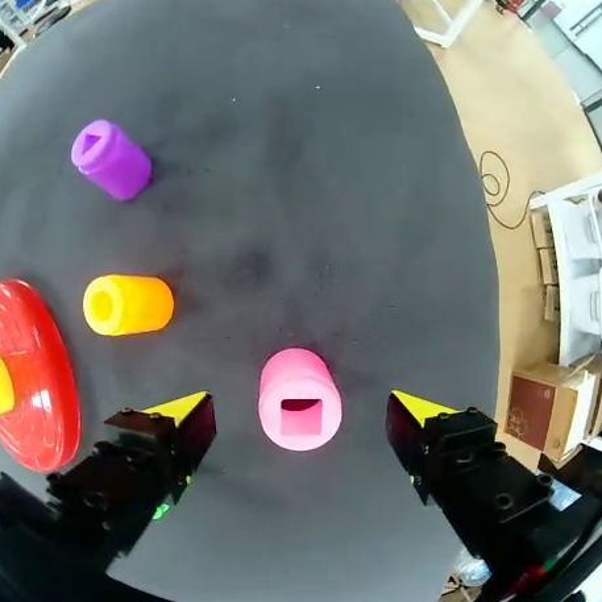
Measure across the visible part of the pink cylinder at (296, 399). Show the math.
Real size ≈ 3.2 cm
Endpoints: (258, 399), (340, 399)
Size in the image = 340 − 258 = 82 px
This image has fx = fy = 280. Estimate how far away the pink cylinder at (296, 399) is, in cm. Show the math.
Depth = focal length × real size / size in the image = 280 × 3.2 / 82 = 10.9 cm
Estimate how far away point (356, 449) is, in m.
0.16
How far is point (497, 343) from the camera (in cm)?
17.0
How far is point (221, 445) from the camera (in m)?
0.16
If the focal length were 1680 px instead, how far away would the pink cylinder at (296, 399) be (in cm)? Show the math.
Depth = focal length × real size / size in the image = 1680 × 3.2 / 82 = 65.6 cm
